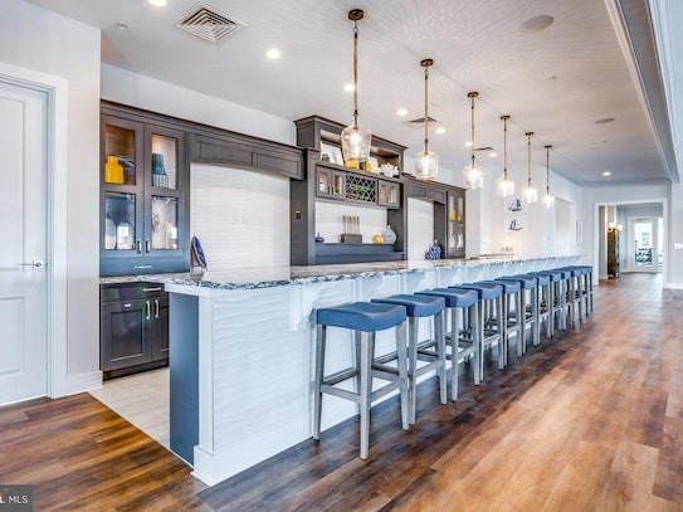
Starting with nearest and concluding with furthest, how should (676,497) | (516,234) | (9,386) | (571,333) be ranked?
(676,497)
(9,386)
(571,333)
(516,234)

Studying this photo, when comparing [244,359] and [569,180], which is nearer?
[244,359]

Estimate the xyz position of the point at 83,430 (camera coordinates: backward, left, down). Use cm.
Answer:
(-257, 156, 106)

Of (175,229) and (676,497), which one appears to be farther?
(175,229)

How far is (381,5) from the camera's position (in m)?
2.99

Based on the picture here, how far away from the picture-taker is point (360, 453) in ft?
7.32

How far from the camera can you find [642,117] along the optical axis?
5414 mm

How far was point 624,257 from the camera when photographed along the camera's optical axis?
16613 mm

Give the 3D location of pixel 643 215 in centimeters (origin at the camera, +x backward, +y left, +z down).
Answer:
(-1606, -1181, -157)

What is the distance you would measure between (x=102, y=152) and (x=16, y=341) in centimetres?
157

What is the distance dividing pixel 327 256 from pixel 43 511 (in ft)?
14.0

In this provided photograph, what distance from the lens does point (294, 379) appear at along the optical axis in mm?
2426

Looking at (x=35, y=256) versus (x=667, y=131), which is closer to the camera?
(x=35, y=256)

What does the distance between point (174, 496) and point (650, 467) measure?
230 centimetres

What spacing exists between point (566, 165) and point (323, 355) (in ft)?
27.4

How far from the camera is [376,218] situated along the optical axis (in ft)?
22.9

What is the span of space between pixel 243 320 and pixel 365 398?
761mm

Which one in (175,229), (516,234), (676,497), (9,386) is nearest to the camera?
(676,497)

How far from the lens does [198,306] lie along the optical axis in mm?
2123

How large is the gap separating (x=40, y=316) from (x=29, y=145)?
1.26m

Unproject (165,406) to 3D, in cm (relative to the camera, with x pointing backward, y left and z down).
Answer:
(-295, 123, 105)

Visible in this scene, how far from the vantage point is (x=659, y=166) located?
8717 millimetres

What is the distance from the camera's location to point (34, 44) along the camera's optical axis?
3.08 meters
